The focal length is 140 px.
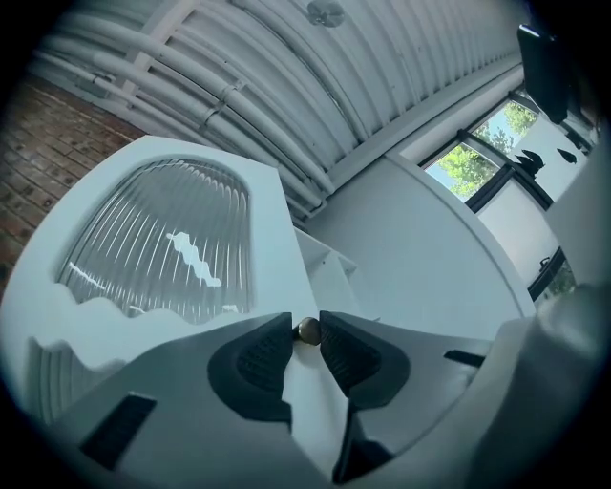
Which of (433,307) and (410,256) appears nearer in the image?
(433,307)

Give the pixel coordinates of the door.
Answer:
[271,239]

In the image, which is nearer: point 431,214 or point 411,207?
point 431,214

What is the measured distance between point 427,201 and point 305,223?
46.26 inches

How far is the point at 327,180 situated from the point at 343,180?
1.224 ft

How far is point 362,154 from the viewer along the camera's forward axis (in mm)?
1258

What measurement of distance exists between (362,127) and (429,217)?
1.07m

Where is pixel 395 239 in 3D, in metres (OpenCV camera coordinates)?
(0.650, -0.017, 0.941)

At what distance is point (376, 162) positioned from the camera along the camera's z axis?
126.6 cm

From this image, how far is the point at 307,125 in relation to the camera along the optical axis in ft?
3.62

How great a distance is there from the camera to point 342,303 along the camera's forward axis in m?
0.54

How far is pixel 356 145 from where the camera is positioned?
1.34 meters

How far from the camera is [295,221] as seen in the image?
1466 mm

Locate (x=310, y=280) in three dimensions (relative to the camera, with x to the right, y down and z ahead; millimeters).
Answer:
(24, 187, 676)

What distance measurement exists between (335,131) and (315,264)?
130.5cm

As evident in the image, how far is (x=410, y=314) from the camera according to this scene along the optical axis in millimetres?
708

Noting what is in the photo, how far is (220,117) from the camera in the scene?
617mm
